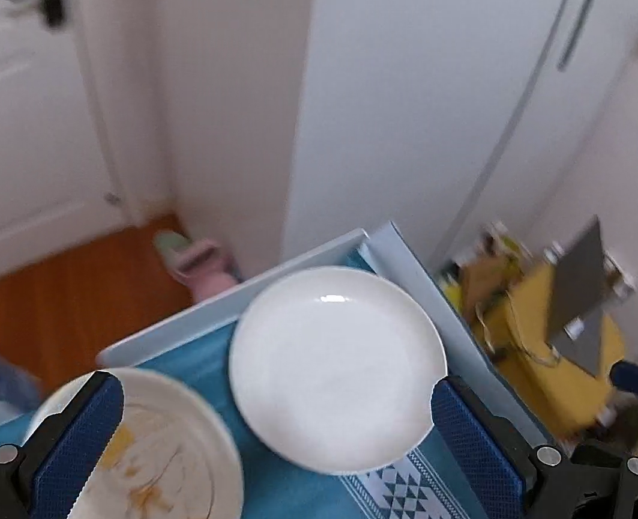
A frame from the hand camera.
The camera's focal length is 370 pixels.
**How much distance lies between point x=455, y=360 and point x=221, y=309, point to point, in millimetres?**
216

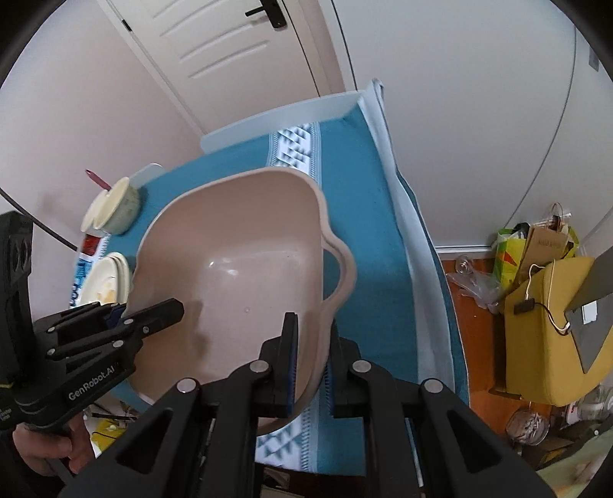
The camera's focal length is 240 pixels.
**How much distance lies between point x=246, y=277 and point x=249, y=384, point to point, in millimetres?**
124

